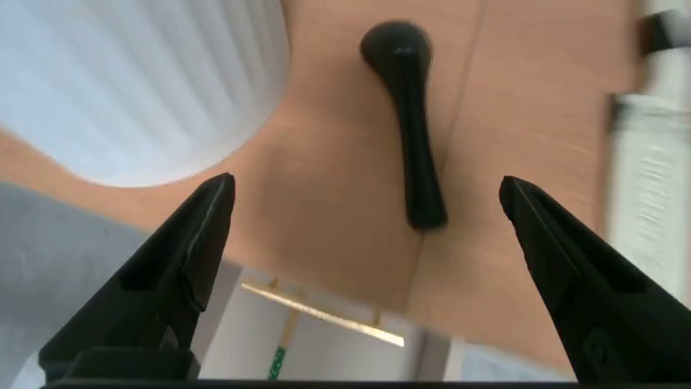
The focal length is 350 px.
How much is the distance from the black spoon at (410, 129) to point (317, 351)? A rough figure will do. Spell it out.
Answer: Seventeen inches
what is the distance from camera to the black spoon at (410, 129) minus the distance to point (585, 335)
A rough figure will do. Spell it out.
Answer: Five inches
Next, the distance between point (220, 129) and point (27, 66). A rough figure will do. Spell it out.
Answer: Three inches
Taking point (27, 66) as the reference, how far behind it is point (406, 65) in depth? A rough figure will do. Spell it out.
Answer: Three inches
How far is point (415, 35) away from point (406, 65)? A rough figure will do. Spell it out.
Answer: One inch
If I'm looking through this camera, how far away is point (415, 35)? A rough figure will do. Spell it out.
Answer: Nine inches
